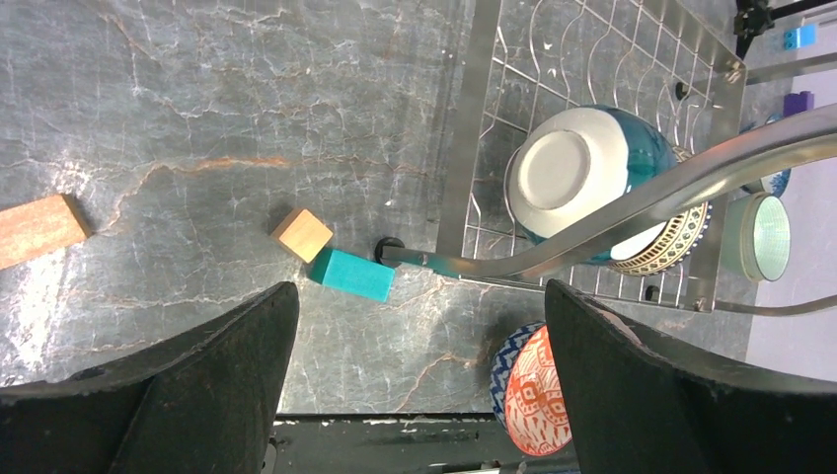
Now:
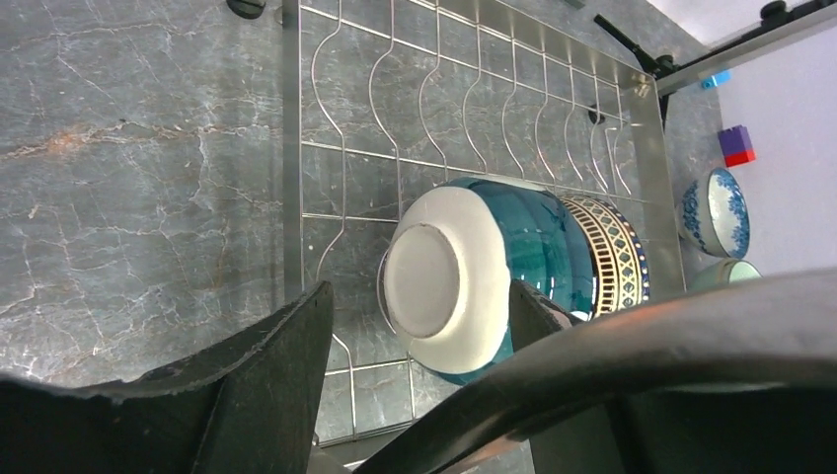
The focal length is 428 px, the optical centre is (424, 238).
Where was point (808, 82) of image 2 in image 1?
out of view
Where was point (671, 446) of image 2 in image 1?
on the gripper
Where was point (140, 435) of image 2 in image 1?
on the gripper
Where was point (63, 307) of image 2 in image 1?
[295, 35]
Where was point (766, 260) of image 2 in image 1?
[793, 220]
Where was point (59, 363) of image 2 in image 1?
[288, 73]
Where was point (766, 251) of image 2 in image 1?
[795, 213]
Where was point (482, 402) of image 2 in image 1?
on the gripper
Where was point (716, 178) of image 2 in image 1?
hidden
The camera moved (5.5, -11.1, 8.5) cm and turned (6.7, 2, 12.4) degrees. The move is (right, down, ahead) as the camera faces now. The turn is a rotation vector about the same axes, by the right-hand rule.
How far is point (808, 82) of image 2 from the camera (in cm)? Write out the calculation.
Same point in image 1: out of view, so can't triangulate
Estimated depth ≈ 65.1 cm
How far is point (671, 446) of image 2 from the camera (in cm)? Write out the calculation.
Same point in image 1: it moves with the camera, so can't triangulate
Estimated depth ≈ 5.4 cm
